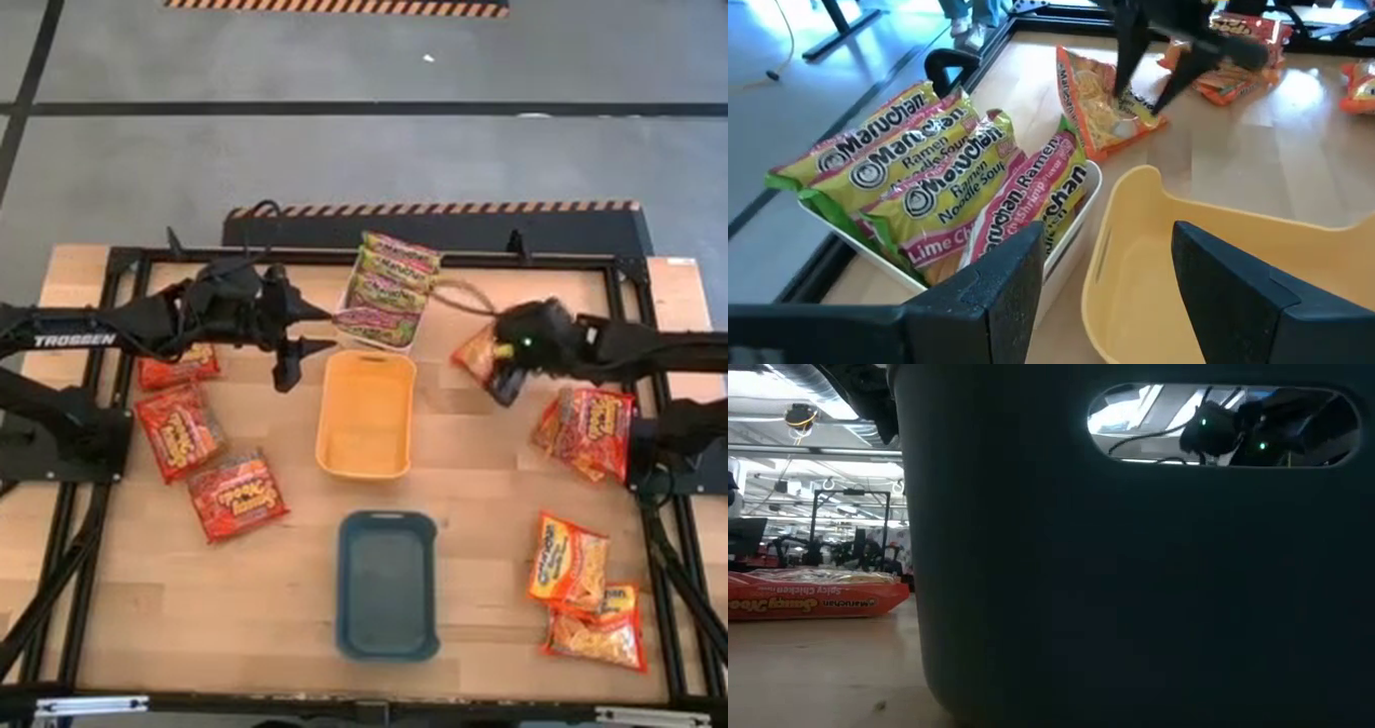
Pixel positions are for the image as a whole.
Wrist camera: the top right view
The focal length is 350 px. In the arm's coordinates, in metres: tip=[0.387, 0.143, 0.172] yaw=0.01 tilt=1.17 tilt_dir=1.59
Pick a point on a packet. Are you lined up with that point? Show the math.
Packet: at (1093, 99)
Going straight down, the gripper lands at: (1100, 351)
Gap right in the picture ≈ 0.008 m
Gap up in the picture ≈ 0.265 m
Picture right, in the arm's axes = (cos(yaw), sin(yaw)) = (cos(0.01), sin(0.01)) = (1.000, 0.010)
Picture up, in the arm's axes = (-sin(yaw), cos(yaw)) = (-0.010, 1.000)
Move = gap right · picture right + gap up · picture up = 0.008 · (1.000, 0.010) + 0.265 · (-0.010, 1.000) = (0.005, 0.265) m
Goal = tip + move = (0.387, 0.143) + (0.005, 0.265) = (0.392, 0.408) m
Length of the move = √(0.005² + 0.265²) = 0.265 m
Lined up (within 0.02 m)? 0.265 ≥ 0.02, so no
